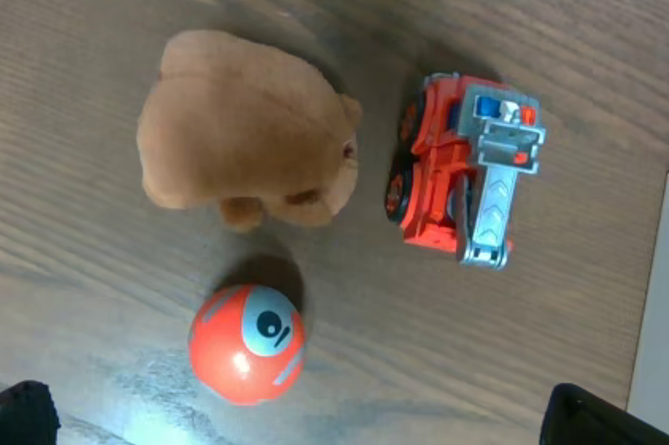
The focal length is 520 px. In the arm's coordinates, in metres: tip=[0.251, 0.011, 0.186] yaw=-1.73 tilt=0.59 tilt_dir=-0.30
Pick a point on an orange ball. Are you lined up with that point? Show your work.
Orange ball: at (248, 344)
Spot straight below the gripper: (259, 340)
Offset right in the picture ≈ -0.006 m
Offset up in the picture ≈ -0.002 m
Picture right, in the arm's axes = (cos(yaw), sin(yaw)) = (cos(-1.73), sin(-1.73)) = (-0.159, -0.987)
Picture up, in the arm's axes = (-sin(yaw), cos(yaw)) = (0.987, -0.159)
Move = offset right * picture right + offset up * picture up = -0.006 * (-0.159, -0.987) + (-0.002) * (0.987, -0.159) = (-0.001, 0.006) m
New position = tip + move = (0.251, 0.011) + (-0.001, 0.006) = (0.250, 0.017) m
Length of the move = sqrt((-0.001)^2 + 0.006^2) = 0.006 m
Lined up (within 0.02 m)? 0.006 < 0.02, so yes
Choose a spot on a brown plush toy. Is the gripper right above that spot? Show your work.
Brown plush toy: at (240, 142)
Spot straight below the gripper: (259, 340)
Offset right in the picture ≈ -0.010 m
Offset up in the picture ≈ 0.083 m
Picture right, in the arm's axes = (cos(yaw), sin(yaw)) = (cos(-1.73), sin(-1.73)) = (-0.159, -0.987)
Picture up, in the arm's axes = (-sin(yaw), cos(yaw)) = (0.987, -0.159)
Move = offset right * picture right + offset up * picture up = -0.010 * (-0.159, -0.987) + 0.083 * (0.987, -0.159) = (0.084, -0.003) m
New position = tip + move = (0.251, 0.011) + (0.084, -0.003) = (0.335, 0.008) m
Length of the move = sqrt(0.084^2 + (-0.003)^2) = 0.084 m
Lined up (within 0.02 m)? 0.084 >= 0.02, so no
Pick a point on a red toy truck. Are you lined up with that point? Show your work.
Red toy truck: at (463, 164)
Spot straight below the gripper: (259, 340)
Offset right in the picture ≈ 0.093 m
Offset up in the picture ≈ 0.082 m
Picture right, in the arm's axes = (cos(yaw), sin(yaw)) = (cos(-1.73), sin(-1.73)) = (-0.159, -0.987)
Picture up, in the arm's axes = (-sin(yaw), cos(yaw)) = (0.987, -0.159)
Move = offset right * picture right + offset up * picture up = 0.093 * (-0.159, -0.987) + 0.082 * (0.987, -0.159) = (0.066, -0.105) m
New position = tip + move = (0.251, 0.011) + (0.066, -0.105) = (0.317, -0.094) m
Length of the move = sqrt(0.066^2 + (-0.105)^2) = 0.124 m
Lined up (within 0.02 m)? 0.124 >= 0.02, so no
